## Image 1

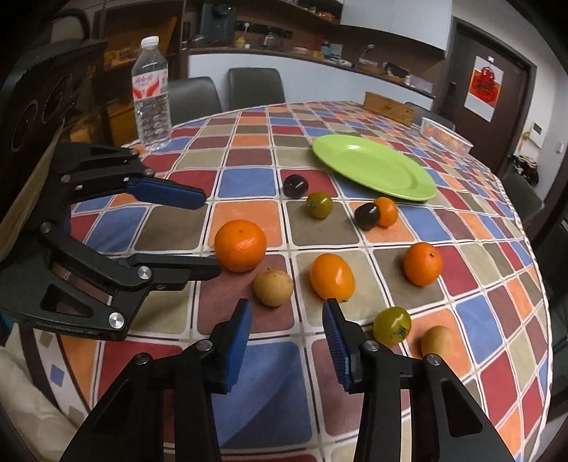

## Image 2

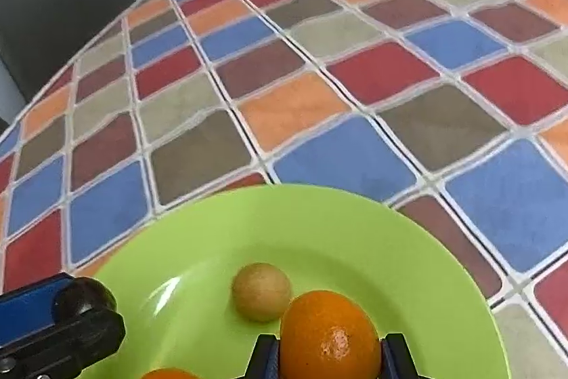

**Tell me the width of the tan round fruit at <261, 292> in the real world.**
Close to 2.7 cm.

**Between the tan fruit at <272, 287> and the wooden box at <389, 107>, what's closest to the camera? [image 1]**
Going with the tan fruit.

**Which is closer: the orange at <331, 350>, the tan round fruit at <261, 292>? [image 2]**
That's the orange.

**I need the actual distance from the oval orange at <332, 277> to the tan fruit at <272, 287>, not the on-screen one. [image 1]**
Somewhere around 4.0 cm.

